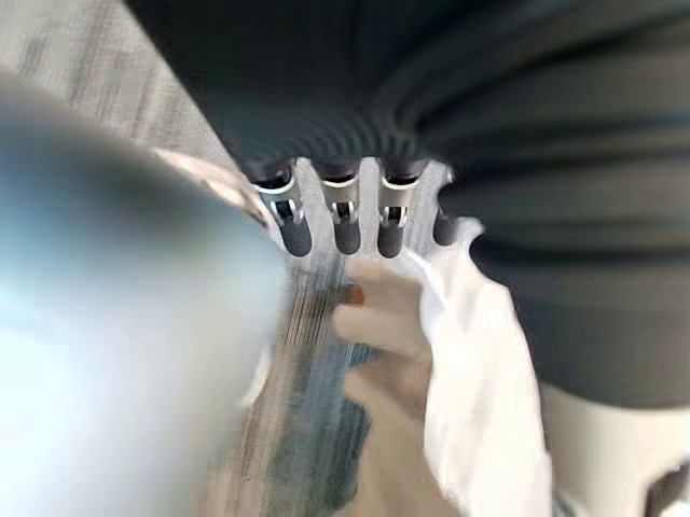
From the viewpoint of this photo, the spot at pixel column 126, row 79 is 22.4in away.
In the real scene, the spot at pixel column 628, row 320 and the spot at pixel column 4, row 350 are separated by 4.7in, point to point.
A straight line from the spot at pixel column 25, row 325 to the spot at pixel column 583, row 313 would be 4.4in long.
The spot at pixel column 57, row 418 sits 2.7in from the camera.
